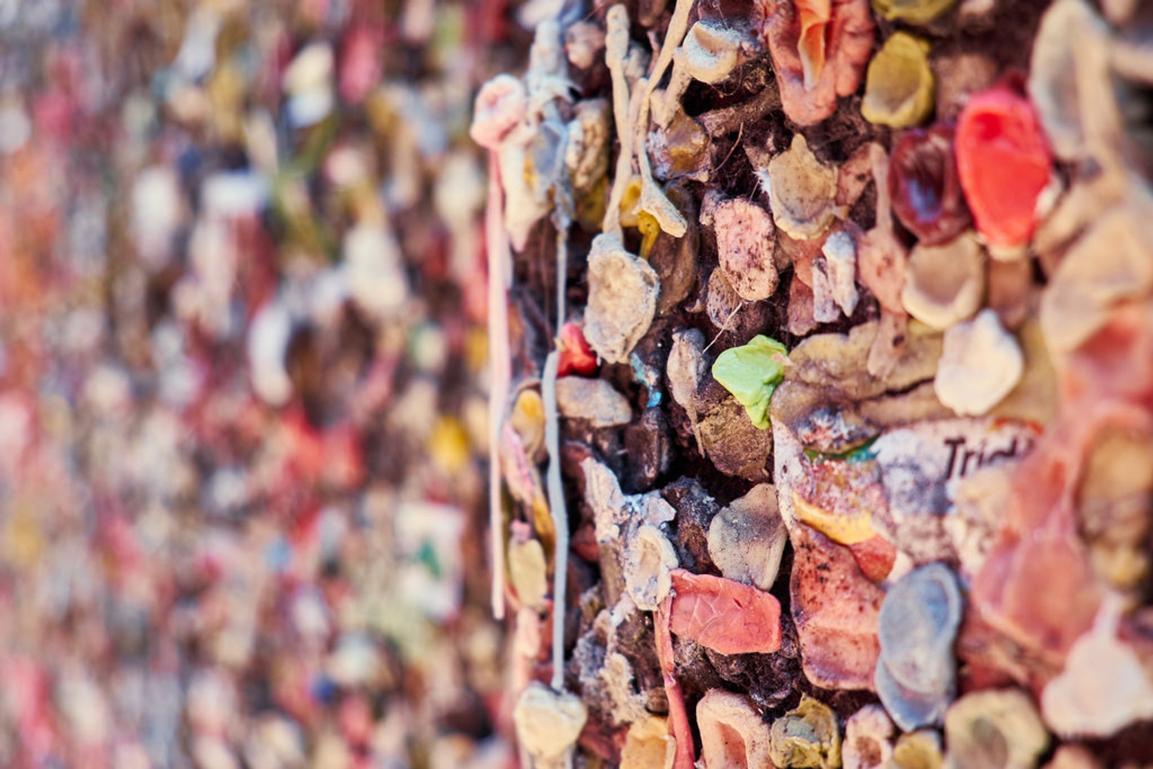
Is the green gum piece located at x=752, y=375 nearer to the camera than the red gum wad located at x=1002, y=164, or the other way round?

the red gum wad

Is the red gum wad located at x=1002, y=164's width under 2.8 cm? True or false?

true

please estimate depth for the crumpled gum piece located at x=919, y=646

31.0 cm

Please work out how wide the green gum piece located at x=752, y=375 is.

1.6 cm

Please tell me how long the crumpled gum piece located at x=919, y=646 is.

3.3 cm

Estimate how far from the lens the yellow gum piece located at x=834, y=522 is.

33.4 cm

